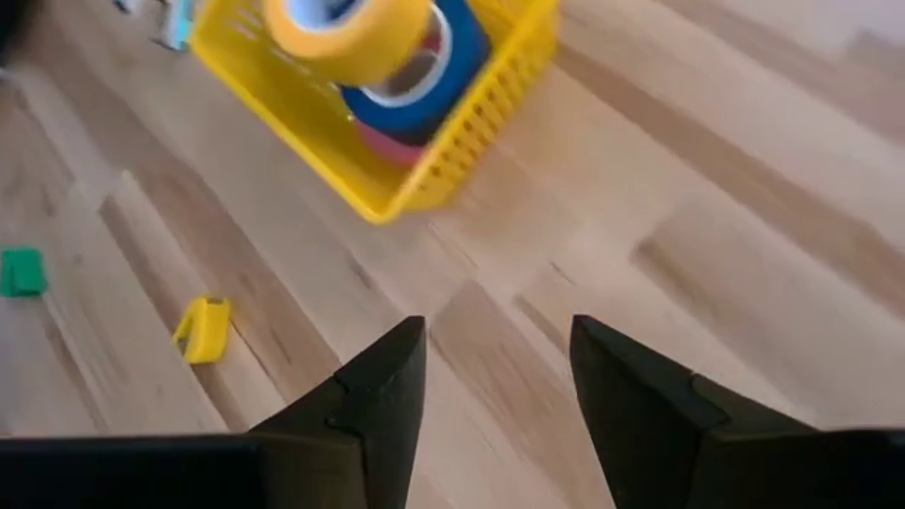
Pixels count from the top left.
Identify whether the yellow basket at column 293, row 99 is left or right of the gripper in the image.
left

With 35 centimeters more along my pointing direction, would I still be short of the yellow basket?
no

Forward gap along the gripper's axis between gripper tips and the tape at column 354, row 37?
about 8 centimeters

Work out how much the end effector should move sideways and vertically to point at the tape at column 354, row 37.
left: 5 centimeters and up: 7 centimeters

From the gripper's perspective, how far above or below its aim is the yellow basket?
up: 5 centimeters

